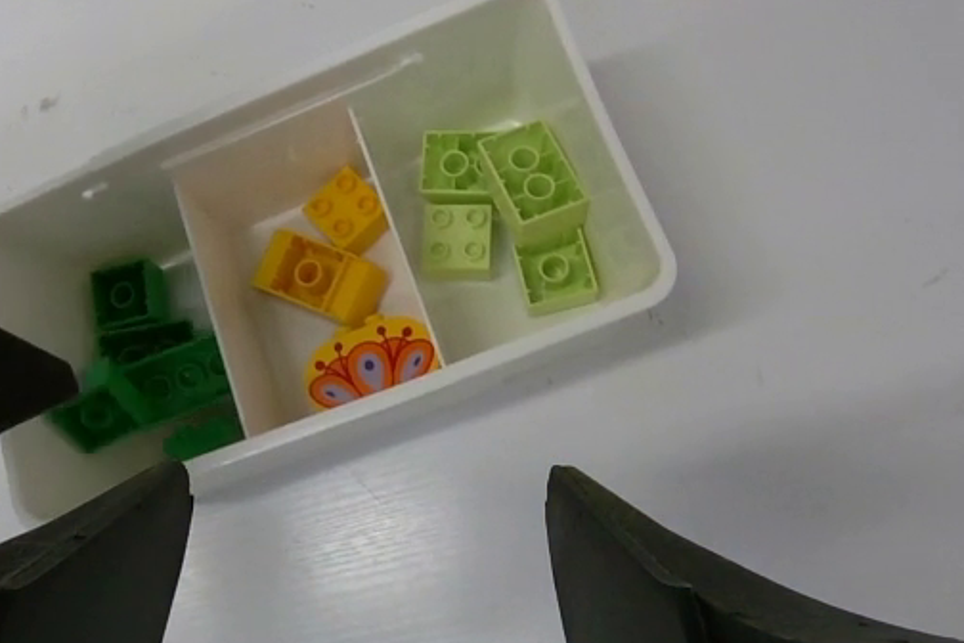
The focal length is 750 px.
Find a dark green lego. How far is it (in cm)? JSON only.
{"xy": [129, 288], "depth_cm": 38.3}
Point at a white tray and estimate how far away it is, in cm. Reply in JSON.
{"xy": [196, 196], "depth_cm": 35.0}
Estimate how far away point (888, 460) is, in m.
0.322
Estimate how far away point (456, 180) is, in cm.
35.6
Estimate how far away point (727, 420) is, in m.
0.338
